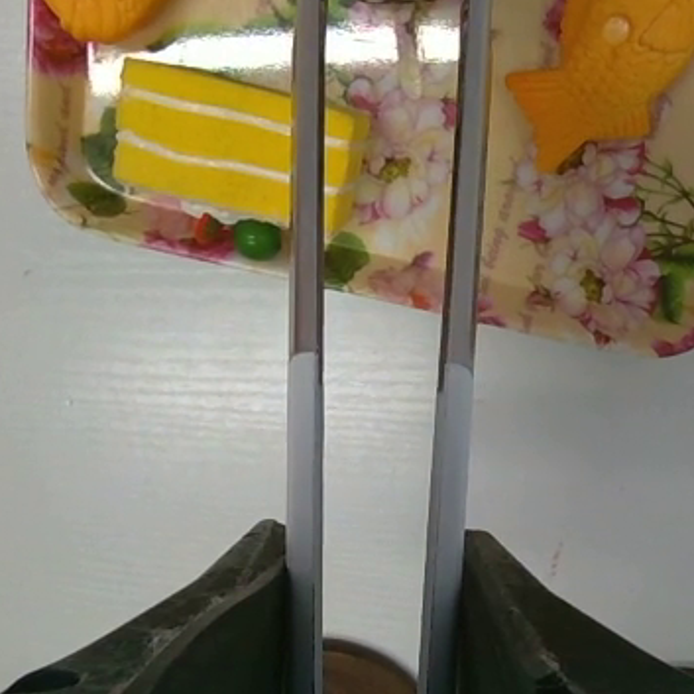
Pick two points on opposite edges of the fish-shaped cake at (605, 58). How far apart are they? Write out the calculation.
Real size ≈ 3.2 cm
Endpoints: (560, 25), (659, 97)
Size in the image = √((659 - 560)² + (97 - 25)²) = 122 px
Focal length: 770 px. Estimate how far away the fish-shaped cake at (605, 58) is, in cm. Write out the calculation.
Depth = focal length · real size / size in the image = 770 · 3.2 / 122 = 20.2 cm
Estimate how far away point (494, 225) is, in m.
0.232
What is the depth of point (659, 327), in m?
0.231
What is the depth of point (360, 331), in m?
0.252
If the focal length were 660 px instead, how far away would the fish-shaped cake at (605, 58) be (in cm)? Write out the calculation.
Depth = focal length · real size / size in the image = 660 · 3.2 / 122 = 17.3 cm
